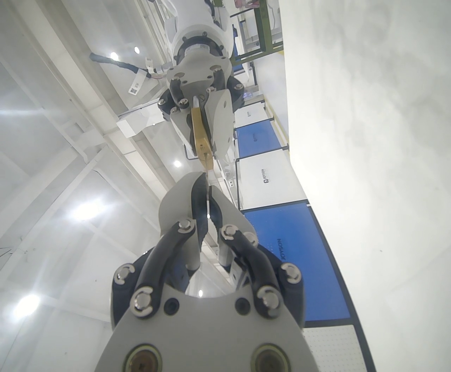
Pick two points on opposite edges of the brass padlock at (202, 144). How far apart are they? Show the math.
Physical size ≈ 5.1 cm
Edges: (192, 108), (209, 170)
Size in pixels = sqrt((209 - 192)^2 + (170 - 108)^2) = 64 px
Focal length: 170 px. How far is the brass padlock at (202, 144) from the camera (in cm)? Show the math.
Depth = focal length * physical size / size in pixels = 170 * 5.1 / 64 = 13.5 cm
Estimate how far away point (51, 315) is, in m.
2.22
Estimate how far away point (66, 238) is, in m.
2.56
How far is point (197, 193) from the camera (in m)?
0.11
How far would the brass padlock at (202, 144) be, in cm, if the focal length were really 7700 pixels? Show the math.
Depth = focal length * physical size / size in pixels = 7700 * 5.1 / 64 = 613.6 cm
